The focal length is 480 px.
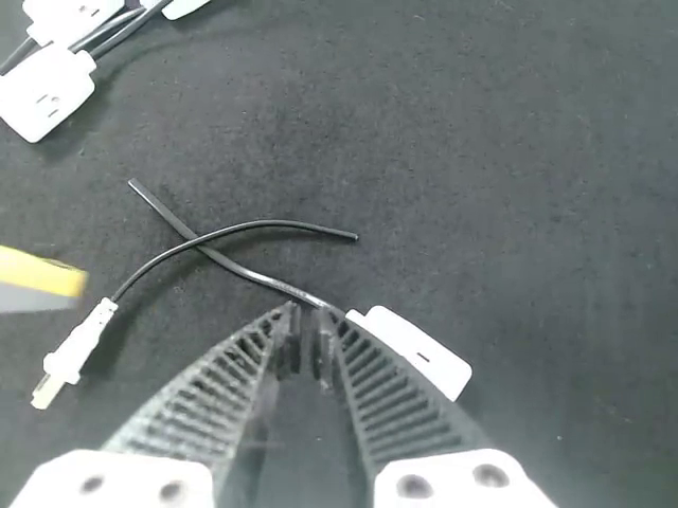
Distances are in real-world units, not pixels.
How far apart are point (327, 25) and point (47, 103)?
0.512 ft

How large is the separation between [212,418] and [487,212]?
175 millimetres

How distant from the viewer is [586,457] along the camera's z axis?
0.630 ft

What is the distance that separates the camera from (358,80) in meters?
0.26

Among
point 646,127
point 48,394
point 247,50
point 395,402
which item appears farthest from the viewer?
point 247,50

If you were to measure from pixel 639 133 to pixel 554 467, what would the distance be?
162 mm

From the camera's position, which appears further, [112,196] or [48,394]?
[112,196]

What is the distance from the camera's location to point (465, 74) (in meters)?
0.26

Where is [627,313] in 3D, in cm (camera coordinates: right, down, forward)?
(12.7, 2.9, 20.9)

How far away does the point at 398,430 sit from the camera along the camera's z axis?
8.8cm

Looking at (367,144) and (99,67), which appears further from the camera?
(99,67)

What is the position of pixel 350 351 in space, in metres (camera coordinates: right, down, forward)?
(0.004, 0.024, 0.112)

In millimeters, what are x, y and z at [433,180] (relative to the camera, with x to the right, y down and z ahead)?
(49, -33, 236)

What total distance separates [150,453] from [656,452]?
0.20 m

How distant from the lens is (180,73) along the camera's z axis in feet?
0.89

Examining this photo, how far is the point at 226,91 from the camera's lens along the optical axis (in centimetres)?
26.3

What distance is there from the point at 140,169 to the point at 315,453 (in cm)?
16.5

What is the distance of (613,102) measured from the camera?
9.57 inches

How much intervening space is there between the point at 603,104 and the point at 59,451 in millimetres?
302

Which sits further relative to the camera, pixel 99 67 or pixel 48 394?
pixel 99 67

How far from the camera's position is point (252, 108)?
259 mm

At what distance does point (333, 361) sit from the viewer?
115 mm

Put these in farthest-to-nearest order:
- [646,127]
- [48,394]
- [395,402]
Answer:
[646,127]
[48,394]
[395,402]
